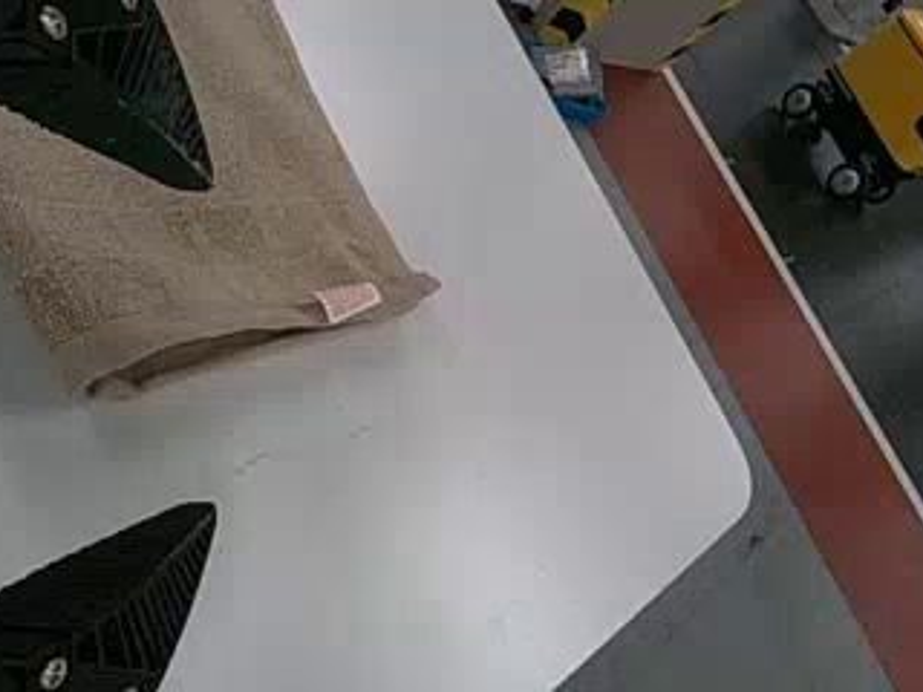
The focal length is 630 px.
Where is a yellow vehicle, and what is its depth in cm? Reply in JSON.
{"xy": [901, 108], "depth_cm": 316.5}
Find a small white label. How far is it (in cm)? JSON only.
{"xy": [353, 298], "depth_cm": 27.5}
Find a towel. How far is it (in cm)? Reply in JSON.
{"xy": [165, 278], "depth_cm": 24.3}
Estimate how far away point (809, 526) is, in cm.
199.6
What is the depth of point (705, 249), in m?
2.394
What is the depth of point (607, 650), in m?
1.365
